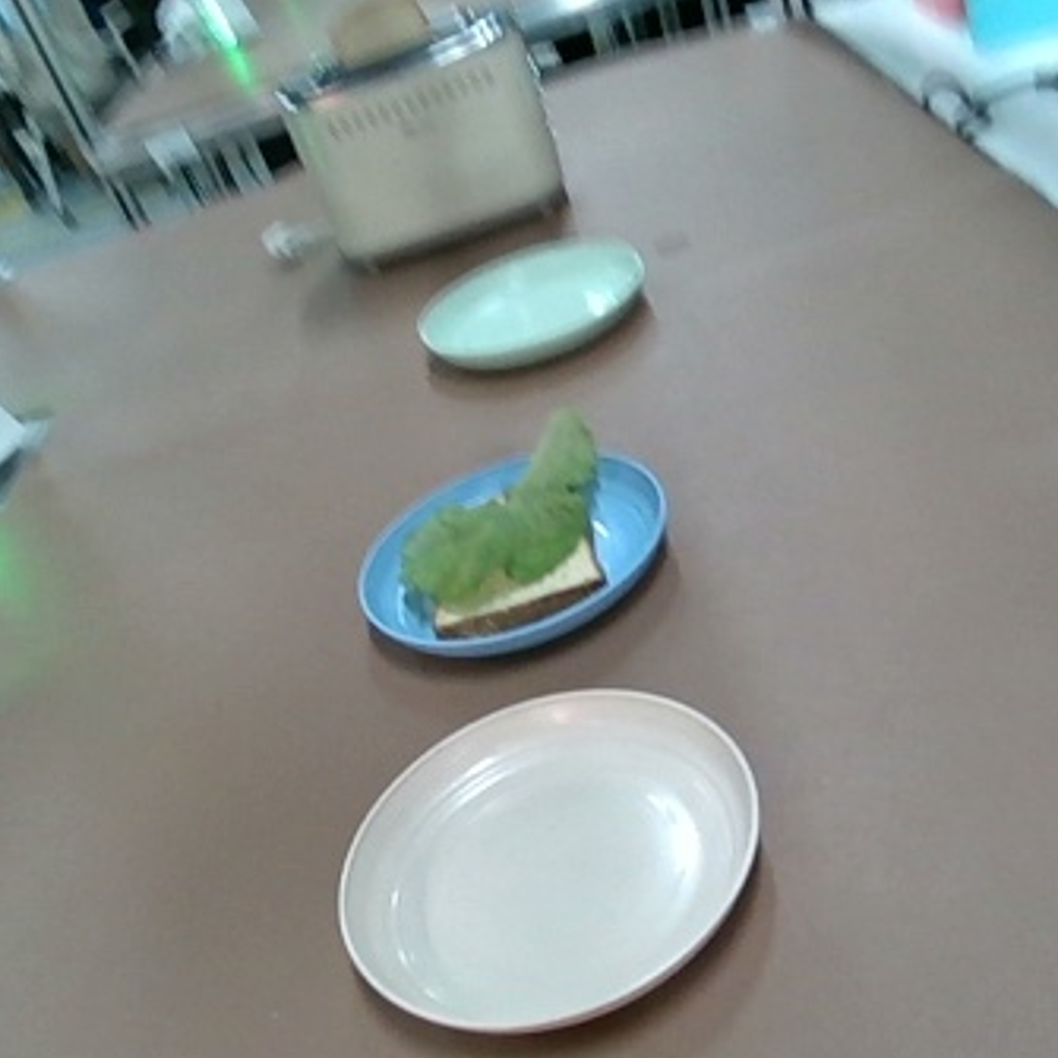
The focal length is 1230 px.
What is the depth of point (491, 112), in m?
1.176
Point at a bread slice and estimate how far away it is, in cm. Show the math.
Pixel: (506, 607)
Edges: (442, 636), (598, 559)
Size in pixels = sqrt((598 - 442)**2 + (636 - 559)**2) = 174 px
Physical size ~ 10.3 cm
Depth = focal length * physical size / size in pixels = 1230 * 10.3 / 174 = 72.8 cm
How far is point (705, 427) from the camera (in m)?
0.843
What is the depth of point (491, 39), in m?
1.142
